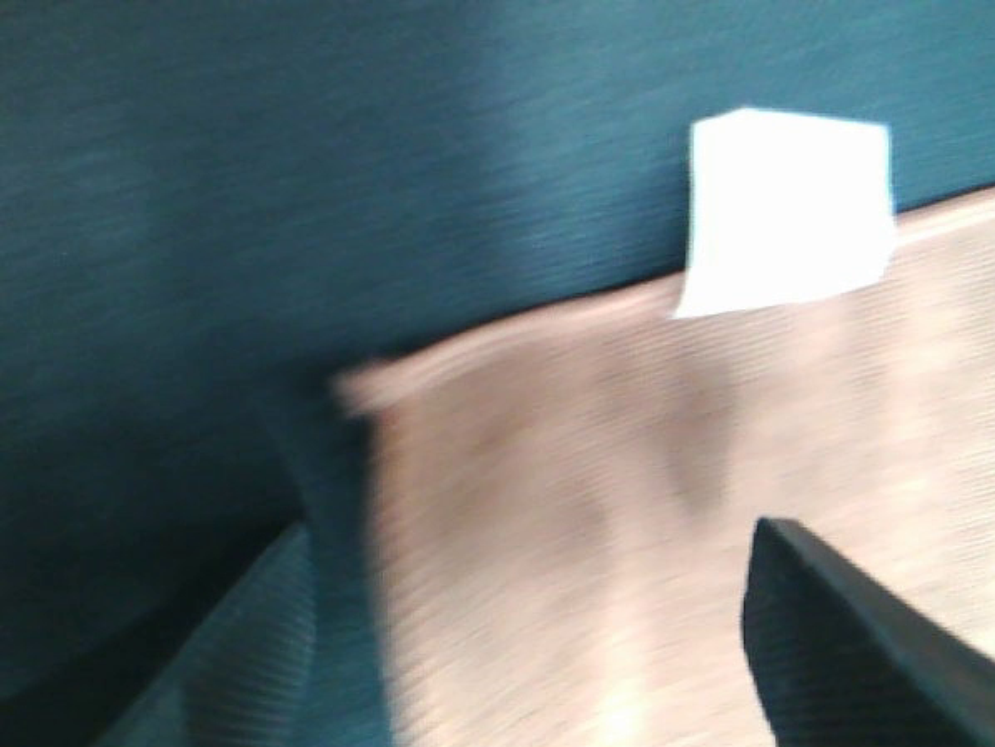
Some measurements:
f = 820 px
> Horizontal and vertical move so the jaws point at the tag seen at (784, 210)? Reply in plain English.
Move the gripper 41 mm right and 49 mm up.
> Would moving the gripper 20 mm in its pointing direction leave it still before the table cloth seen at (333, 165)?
no
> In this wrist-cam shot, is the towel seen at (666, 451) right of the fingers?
yes
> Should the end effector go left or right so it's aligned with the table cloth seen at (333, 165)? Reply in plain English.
Left, I think.
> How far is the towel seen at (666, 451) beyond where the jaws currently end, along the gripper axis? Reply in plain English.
Approximately 18 mm.
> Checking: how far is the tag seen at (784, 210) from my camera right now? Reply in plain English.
130 mm from the camera.
